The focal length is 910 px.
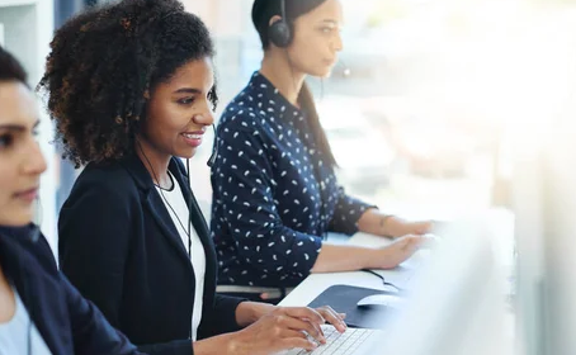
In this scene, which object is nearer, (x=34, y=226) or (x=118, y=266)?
(x=34, y=226)

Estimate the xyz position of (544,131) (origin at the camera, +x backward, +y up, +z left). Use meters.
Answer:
(-0.73, 0.04, -0.20)

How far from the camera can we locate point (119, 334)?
1.24 meters

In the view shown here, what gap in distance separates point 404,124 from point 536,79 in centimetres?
288

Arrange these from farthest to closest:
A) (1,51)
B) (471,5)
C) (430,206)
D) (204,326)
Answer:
(471,5) → (430,206) → (204,326) → (1,51)

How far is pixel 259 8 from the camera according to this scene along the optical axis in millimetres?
2201

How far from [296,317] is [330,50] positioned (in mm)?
973

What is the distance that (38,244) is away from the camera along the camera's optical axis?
1176mm

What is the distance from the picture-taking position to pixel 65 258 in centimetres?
136

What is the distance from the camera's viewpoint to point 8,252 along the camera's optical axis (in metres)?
1.10

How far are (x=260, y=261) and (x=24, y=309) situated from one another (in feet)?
2.90

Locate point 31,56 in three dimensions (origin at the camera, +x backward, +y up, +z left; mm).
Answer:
(-2417, 321, 680)

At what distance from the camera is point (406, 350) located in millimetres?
461

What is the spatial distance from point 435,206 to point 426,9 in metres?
1.05

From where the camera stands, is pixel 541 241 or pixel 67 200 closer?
pixel 541 241

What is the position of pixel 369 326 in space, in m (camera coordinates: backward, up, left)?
(-1.50, -0.25, -0.14)

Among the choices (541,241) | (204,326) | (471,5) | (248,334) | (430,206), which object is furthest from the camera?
(471,5)

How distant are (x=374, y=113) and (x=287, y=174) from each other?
1.79 m

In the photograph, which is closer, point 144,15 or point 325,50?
point 144,15

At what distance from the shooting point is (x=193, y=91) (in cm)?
155

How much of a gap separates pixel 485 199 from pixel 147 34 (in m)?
2.58

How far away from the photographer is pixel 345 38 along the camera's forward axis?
3498 mm

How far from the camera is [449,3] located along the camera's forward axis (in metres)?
3.49
